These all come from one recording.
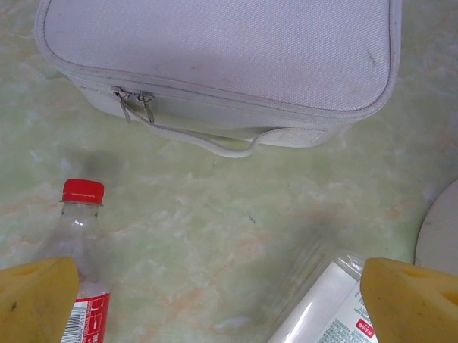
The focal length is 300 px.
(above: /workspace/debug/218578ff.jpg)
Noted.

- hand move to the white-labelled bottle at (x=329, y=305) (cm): right: 7.8, down: 11.8, forward: 6.5
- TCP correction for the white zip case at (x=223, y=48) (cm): right: 0.1, up: 4.1
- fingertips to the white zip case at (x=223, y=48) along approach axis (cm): 14.6
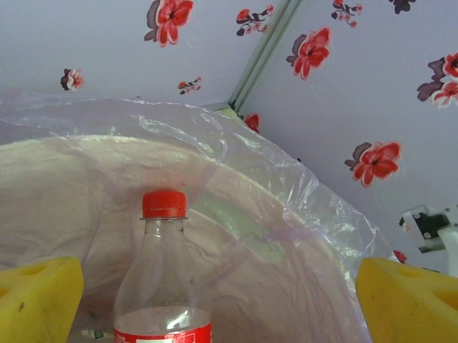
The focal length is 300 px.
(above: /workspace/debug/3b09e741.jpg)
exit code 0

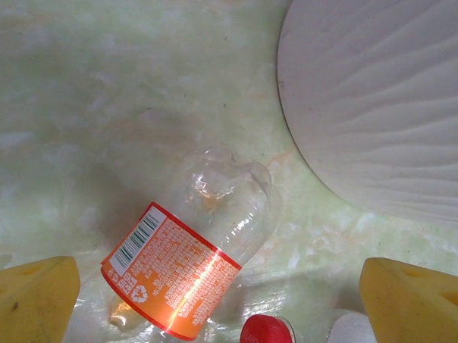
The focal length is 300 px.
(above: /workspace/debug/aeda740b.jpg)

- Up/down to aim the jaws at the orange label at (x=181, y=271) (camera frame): down
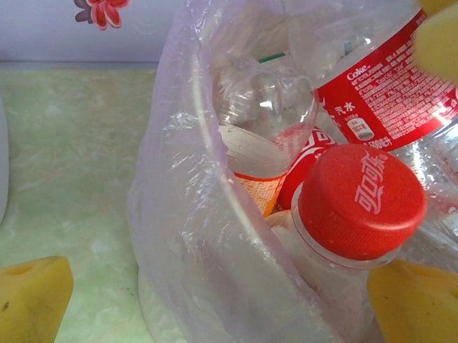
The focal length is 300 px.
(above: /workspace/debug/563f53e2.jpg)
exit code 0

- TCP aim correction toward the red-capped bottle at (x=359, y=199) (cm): right: 3.5, up: 2.8
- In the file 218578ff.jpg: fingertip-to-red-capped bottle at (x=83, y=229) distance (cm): 20.5
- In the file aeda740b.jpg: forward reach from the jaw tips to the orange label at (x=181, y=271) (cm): 2.1
